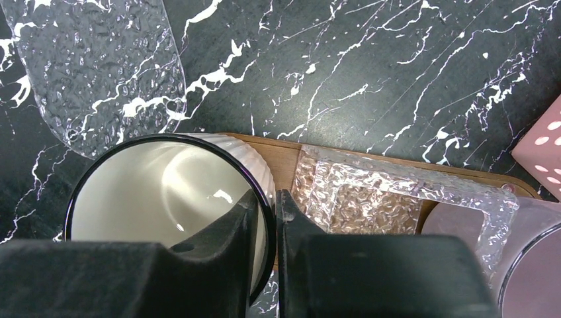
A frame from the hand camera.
The camera depth at the surface at (x=431, y=16) is 9 inches.
The depth of the surface at (x=42, y=209) is 9 inches.
Relative to the camera, the surface at (x=534, y=164) sits at a depth of 9 inches.
The Euclidean distance from the surface at (x=209, y=24) to the surface at (x=67, y=191) measures 7 inches.
The surface at (x=302, y=169) lies at a distance from the surface at (x=214, y=115) of about 3 inches.
Measured from the camera, the surface at (x=302, y=169) is 8 inches away.
The range from the camera to the surface at (x=67, y=191) is 9 inches.
